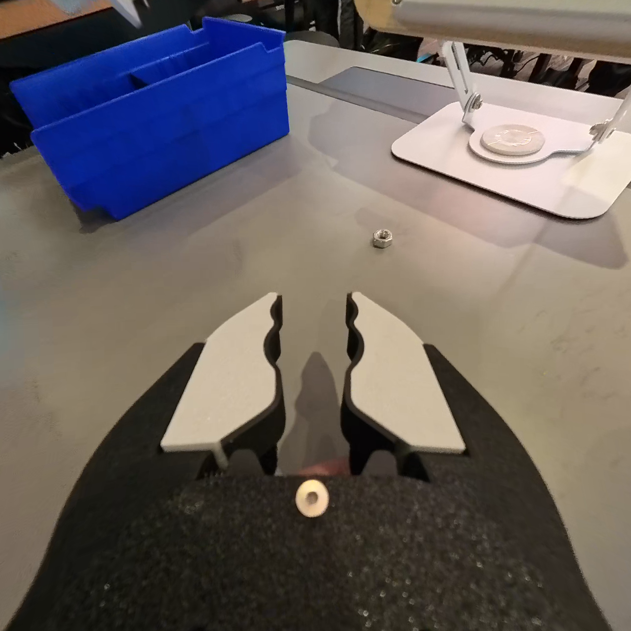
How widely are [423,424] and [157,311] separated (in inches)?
9.57

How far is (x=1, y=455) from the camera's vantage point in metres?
0.18

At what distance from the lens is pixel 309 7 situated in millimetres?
1889

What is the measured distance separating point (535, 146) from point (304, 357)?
0.33 meters

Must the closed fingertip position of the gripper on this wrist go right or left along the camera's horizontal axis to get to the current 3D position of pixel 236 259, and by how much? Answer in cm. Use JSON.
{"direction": "left", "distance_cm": 7.7}

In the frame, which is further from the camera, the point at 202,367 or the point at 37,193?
the point at 37,193

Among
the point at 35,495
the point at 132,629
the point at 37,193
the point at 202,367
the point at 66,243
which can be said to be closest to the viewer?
the point at 132,629

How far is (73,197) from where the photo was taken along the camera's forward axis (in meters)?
0.28

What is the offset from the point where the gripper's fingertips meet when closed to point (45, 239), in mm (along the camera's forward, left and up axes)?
(175, 324, 82)

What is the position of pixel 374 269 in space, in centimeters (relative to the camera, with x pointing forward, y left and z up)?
(23.5, -5.2, 4.1)

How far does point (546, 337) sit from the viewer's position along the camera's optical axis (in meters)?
0.18

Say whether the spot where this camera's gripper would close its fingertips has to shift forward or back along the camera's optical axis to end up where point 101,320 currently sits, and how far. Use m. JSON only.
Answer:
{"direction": "forward", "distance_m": 0.097}

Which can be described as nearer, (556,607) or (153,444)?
(556,607)

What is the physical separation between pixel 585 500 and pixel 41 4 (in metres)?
0.87

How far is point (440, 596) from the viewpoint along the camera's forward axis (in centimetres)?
3.9

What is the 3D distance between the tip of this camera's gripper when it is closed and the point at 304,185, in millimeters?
226

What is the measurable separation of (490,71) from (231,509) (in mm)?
2946

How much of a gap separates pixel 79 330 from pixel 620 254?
0.46 m

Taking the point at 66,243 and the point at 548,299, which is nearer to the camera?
the point at 548,299

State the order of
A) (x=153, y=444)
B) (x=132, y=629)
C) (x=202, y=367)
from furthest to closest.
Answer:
(x=202, y=367) > (x=153, y=444) > (x=132, y=629)

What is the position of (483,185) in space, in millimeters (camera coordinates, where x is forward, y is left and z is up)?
(271, -172, 133)

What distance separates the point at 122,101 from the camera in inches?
9.84

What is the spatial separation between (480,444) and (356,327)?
5.2cm

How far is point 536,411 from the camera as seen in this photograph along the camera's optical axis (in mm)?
161

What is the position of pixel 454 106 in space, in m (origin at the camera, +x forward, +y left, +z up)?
(0.366, -0.192, 0.289)

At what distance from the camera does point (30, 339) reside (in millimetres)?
238

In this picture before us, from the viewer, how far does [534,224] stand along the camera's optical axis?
240 millimetres
